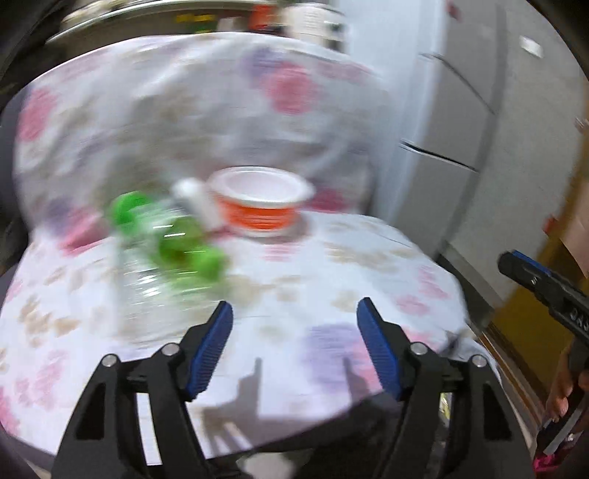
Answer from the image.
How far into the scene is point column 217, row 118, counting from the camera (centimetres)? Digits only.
31.0
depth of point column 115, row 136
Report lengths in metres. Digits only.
0.232
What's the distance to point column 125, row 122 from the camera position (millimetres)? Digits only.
231
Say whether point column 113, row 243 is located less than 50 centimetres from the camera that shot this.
yes
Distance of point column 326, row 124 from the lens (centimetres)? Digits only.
38.6
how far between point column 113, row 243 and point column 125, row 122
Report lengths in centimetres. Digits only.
19.3
